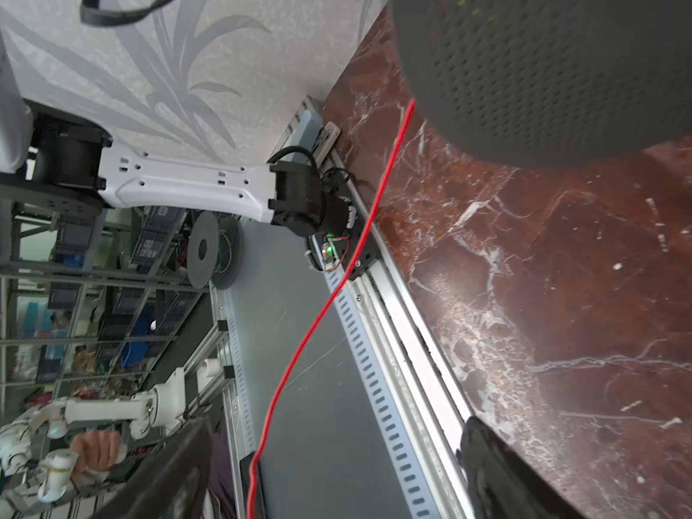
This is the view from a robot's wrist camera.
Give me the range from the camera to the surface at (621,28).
9 centimeters.
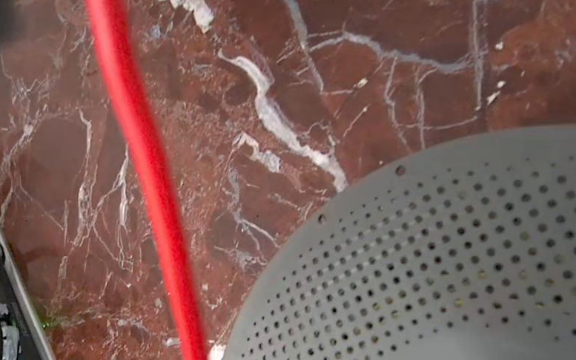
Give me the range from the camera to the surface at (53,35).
42 centimeters.
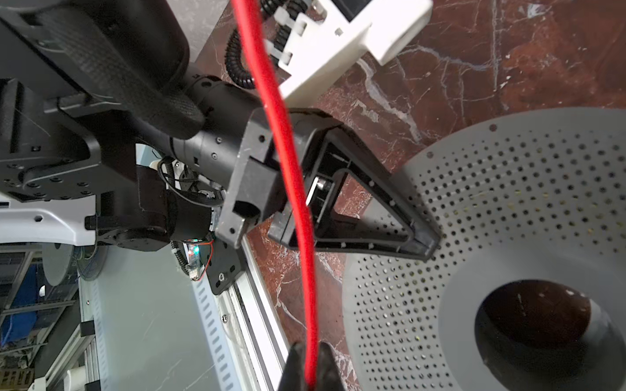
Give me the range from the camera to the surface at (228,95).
17 centimeters.
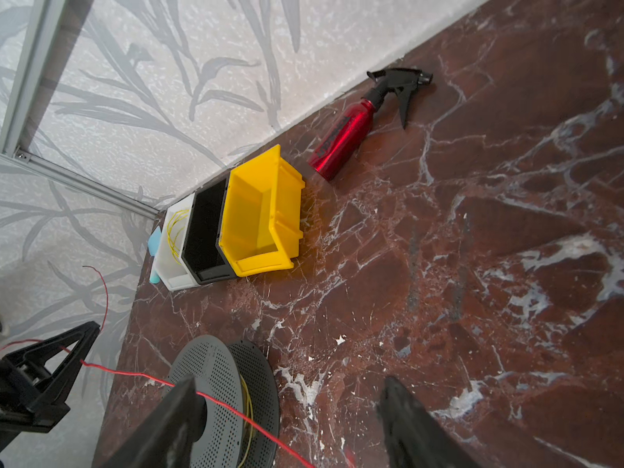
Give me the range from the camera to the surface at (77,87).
50 centimeters.
